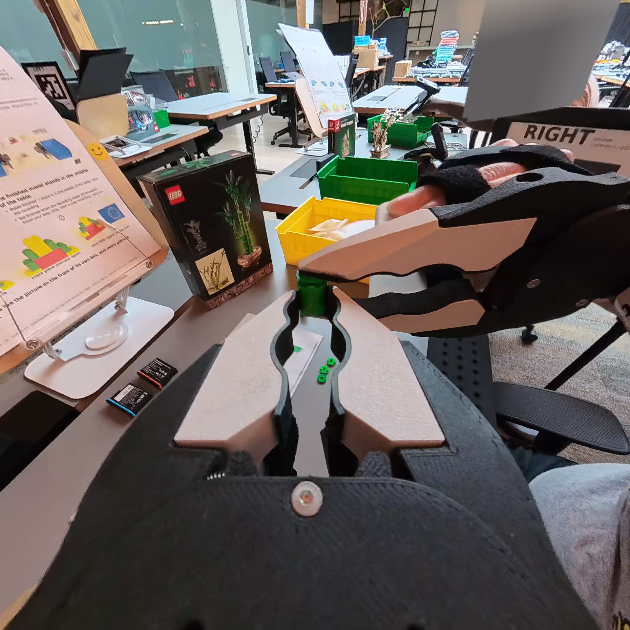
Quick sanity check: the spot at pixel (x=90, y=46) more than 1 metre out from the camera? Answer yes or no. yes
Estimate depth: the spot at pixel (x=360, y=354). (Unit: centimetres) 8.9 centimetres
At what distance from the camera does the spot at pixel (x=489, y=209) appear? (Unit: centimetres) 10.3 centimetres
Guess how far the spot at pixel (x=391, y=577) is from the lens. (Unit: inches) 1.6 inches
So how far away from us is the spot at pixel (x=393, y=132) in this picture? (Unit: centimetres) 132.9 centimetres
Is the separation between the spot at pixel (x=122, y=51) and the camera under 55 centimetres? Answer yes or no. no
